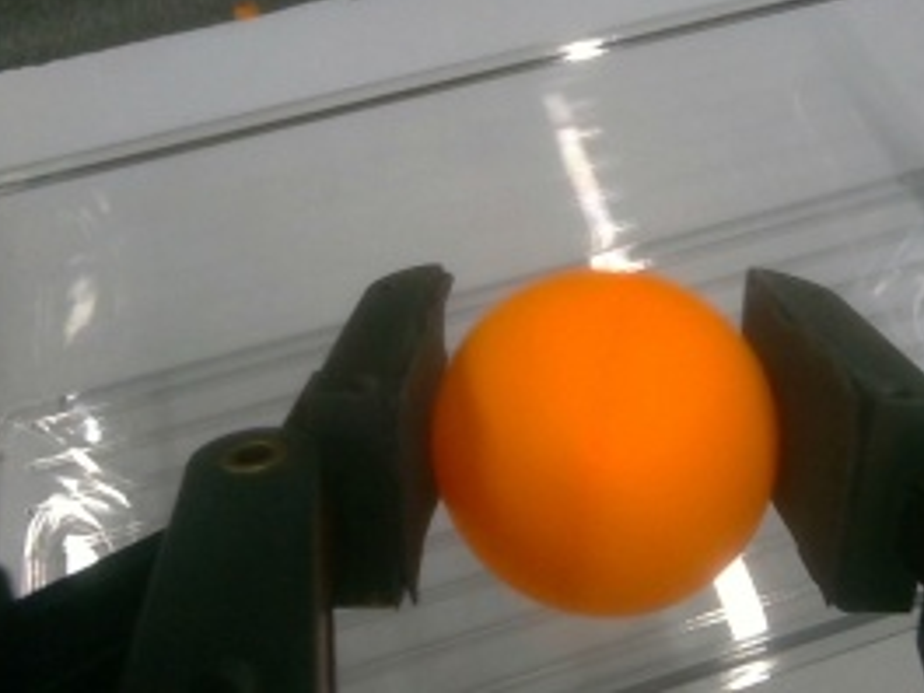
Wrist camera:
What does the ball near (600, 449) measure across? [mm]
The ball near (600, 449): about 38 mm.
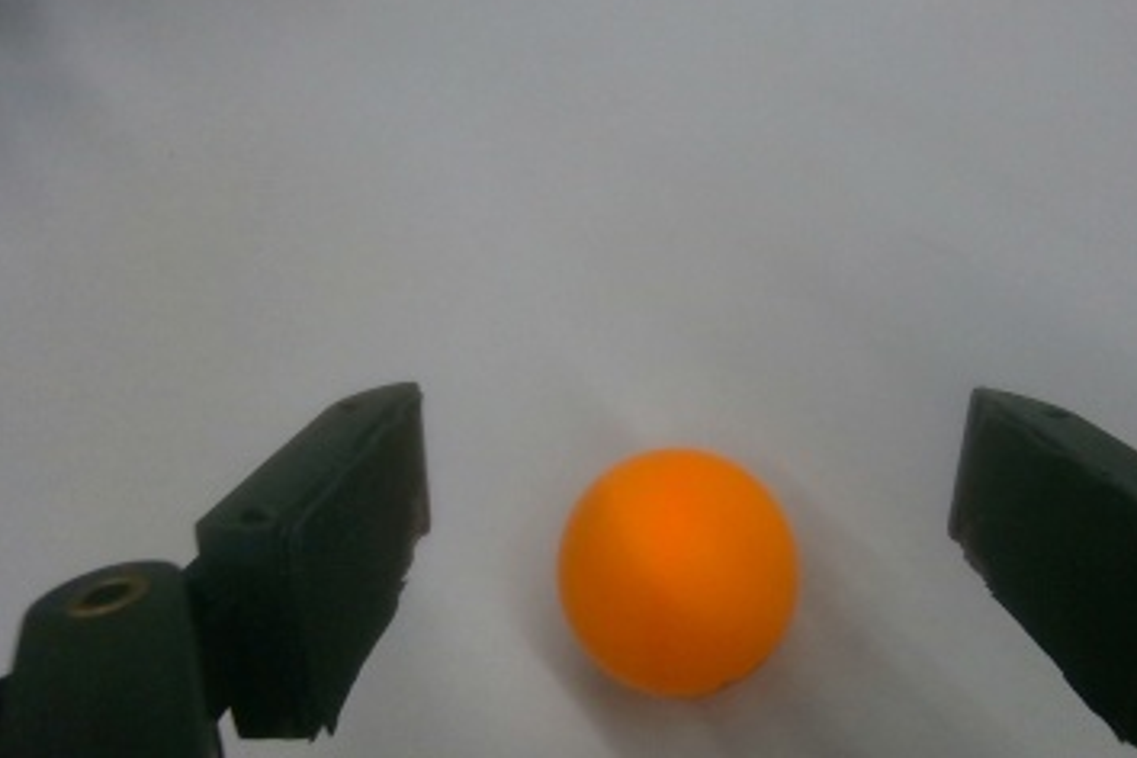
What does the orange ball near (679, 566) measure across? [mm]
The orange ball near (679, 566): about 40 mm.
